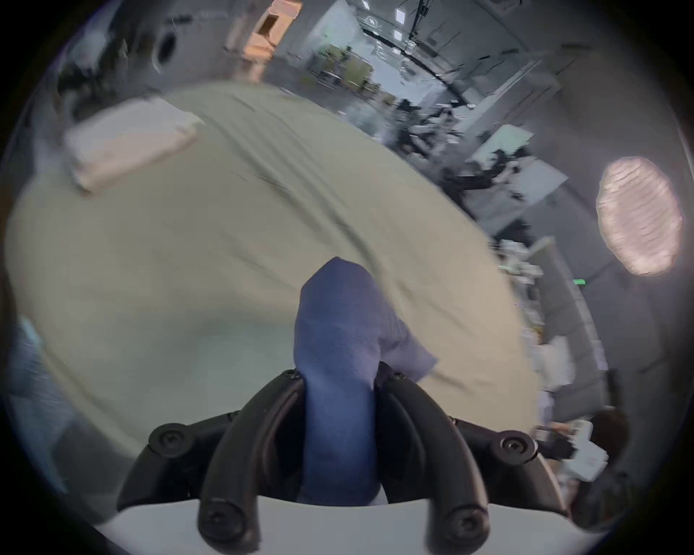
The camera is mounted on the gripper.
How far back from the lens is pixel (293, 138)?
0.433 meters
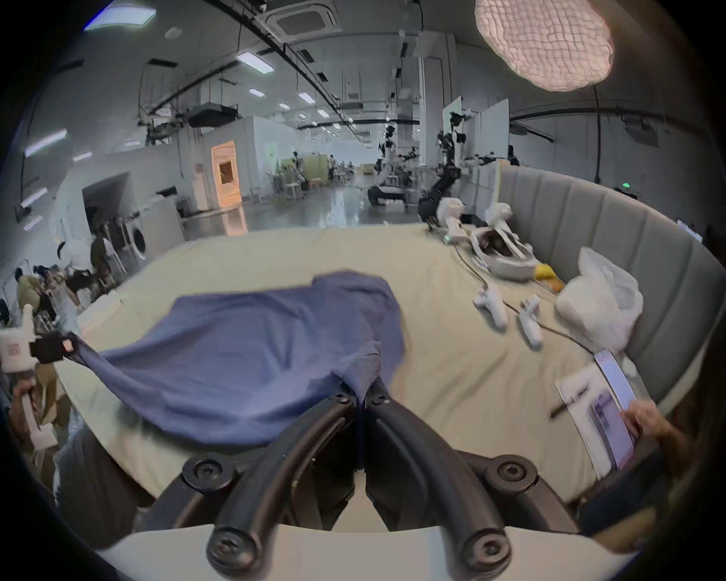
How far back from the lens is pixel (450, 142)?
2.000 meters
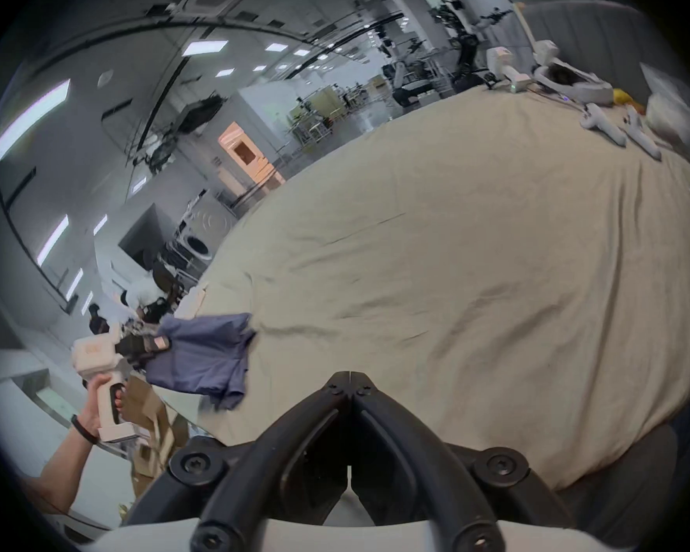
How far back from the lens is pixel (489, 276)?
0.195 meters
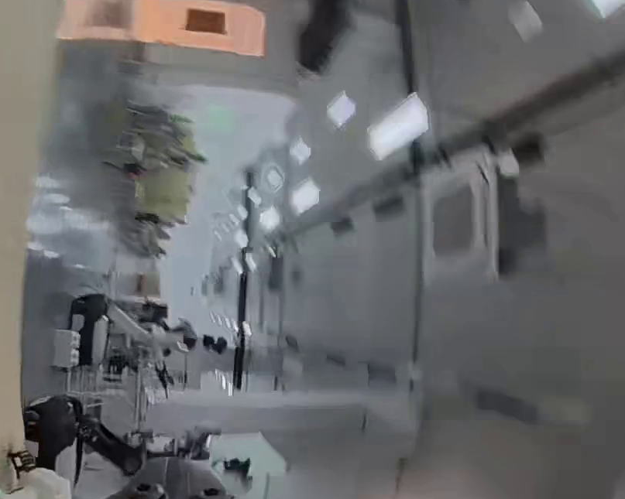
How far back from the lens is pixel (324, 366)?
8.107 meters
